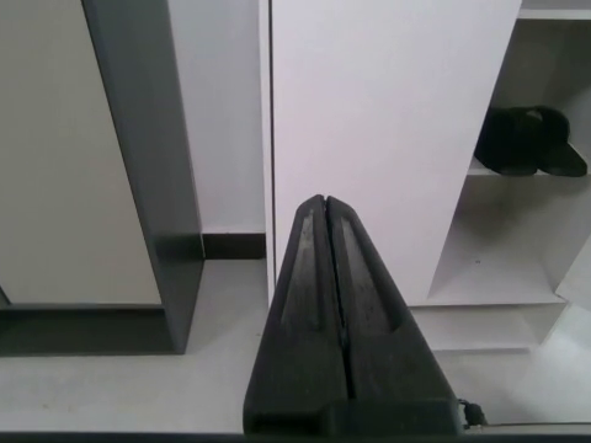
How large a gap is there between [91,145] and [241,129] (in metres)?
0.313

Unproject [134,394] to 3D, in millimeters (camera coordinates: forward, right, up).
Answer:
(644, -260, -279)

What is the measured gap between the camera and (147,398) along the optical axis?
25.24 inches

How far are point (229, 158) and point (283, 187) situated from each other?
0.987ft

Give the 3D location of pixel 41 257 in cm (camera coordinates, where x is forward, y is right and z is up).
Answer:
(54.3, -34.6, -4.9)

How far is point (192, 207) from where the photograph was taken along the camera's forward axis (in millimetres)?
761

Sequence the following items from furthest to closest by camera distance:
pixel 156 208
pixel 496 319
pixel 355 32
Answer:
pixel 496 319, pixel 156 208, pixel 355 32

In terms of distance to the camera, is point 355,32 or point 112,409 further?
point 112,409

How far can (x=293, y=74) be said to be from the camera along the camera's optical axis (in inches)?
15.69

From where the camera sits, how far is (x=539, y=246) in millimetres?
681

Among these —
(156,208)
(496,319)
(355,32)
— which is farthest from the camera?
(496,319)

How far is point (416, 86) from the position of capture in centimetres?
41.3

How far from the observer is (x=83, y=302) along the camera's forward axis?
597 millimetres

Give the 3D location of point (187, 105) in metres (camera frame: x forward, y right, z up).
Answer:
(0.686, -0.183, 0.196)

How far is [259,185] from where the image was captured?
30.79 inches

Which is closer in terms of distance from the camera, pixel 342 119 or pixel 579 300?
pixel 342 119

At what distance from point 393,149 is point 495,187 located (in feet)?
1.393

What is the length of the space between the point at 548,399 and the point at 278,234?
0.526 metres

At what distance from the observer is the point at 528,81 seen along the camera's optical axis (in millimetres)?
661

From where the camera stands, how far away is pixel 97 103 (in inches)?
16.22

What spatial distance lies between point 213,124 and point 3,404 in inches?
22.18

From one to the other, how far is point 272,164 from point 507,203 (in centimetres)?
54.3

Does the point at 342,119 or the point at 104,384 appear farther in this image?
the point at 104,384
